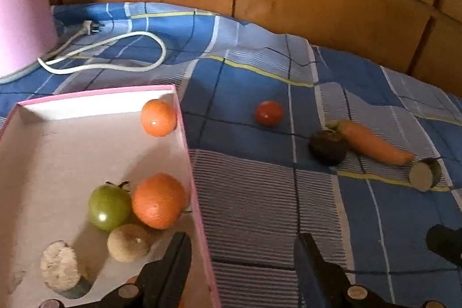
- A tight bounding box around the green tomato seen at <109, 209> must grow to also include the red tomato seen at <269, 113>. Which side edge has to be pushed outward, the right or left one?
Options: left | right
- right
- If the screen darkens row by row starting at the top, which of the green tomato seen at <109, 209> or the red tomato seen at <269, 113> goes dark first?
Options: the red tomato | the green tomato
- the red tomato
- Sorting the image centre and the green tomato seen at <109, 209> by x ascending, which comes first, the object or the centre?
Options: the object | the centre
- the object
- If a ripple spread out evenly in all directions from the camera, which object would it pass second, the green tomato seen at <109, 209> or the red tomato seen at <269, 113>?
Options: the red tomato | the green tomato
- the red tomato
